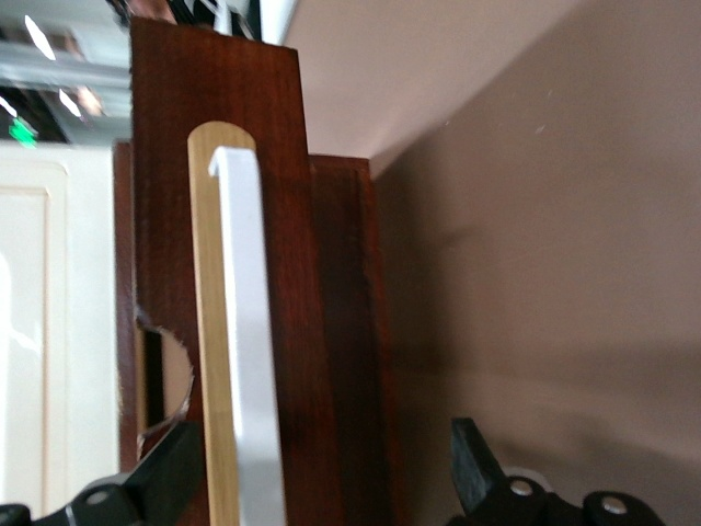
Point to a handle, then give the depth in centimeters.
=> 246,330, 15 centimeters
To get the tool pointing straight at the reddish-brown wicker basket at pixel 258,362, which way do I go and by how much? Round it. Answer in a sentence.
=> I don't see the reddish-brown wicker basket anywhere in the frame.
